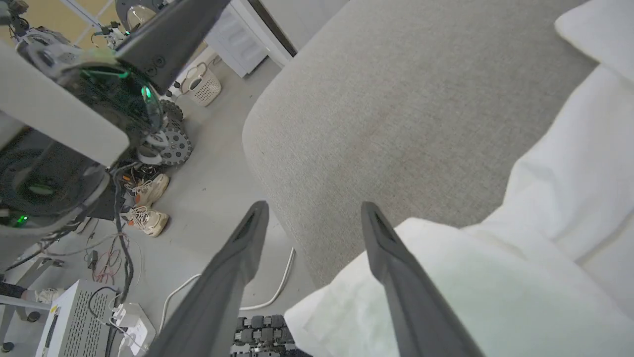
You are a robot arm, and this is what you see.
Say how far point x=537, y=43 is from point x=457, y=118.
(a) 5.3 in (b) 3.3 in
b

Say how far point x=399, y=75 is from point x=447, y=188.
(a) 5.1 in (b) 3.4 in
a

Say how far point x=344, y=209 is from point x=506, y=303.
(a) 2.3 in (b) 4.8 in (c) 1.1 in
b

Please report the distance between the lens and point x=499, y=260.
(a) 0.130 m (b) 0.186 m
a

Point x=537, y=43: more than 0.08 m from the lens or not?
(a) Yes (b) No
a

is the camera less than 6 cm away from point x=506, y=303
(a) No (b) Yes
a

